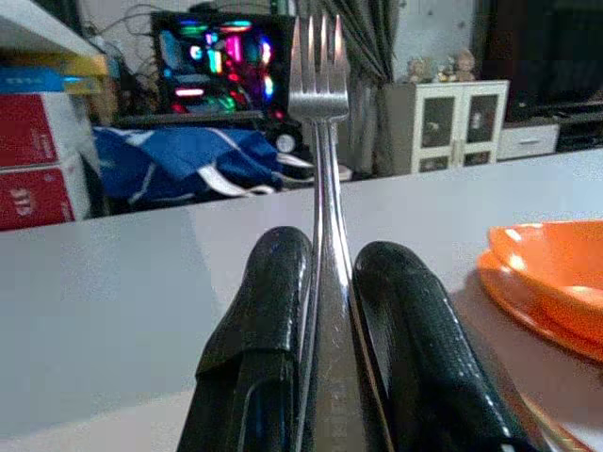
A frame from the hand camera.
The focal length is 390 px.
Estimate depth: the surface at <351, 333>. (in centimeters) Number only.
8
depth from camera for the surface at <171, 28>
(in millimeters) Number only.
998
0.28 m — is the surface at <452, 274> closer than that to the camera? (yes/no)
No
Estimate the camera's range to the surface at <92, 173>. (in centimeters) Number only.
76
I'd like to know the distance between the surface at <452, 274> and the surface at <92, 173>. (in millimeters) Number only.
702
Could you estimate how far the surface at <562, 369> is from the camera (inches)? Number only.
11
